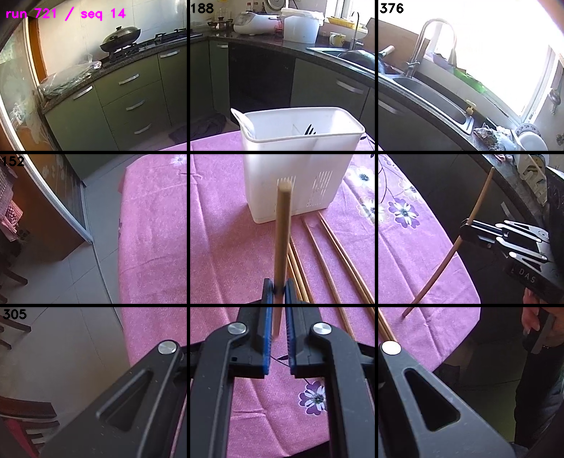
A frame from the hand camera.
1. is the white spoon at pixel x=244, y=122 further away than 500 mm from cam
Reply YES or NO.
NO
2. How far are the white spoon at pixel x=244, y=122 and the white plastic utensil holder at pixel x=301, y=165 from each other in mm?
Straight line: 85 mm.
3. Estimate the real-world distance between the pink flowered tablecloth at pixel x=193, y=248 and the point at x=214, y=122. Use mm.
They're about 1732 mm apart.
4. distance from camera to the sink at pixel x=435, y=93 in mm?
755 mm.
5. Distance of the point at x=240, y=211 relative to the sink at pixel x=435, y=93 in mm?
Roughly 1136 mm.
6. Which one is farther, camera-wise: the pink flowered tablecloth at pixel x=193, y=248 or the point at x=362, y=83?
My answer is the point at x=362, y=83.
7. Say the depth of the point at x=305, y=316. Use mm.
89 mm.
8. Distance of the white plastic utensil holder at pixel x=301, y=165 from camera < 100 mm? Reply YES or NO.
NO
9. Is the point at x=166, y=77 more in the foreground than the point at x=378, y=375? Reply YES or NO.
NO
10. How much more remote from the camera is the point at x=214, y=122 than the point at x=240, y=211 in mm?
Looks like 1338 mm.
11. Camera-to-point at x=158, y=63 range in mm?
It's roughly 1024 mm from the lens.
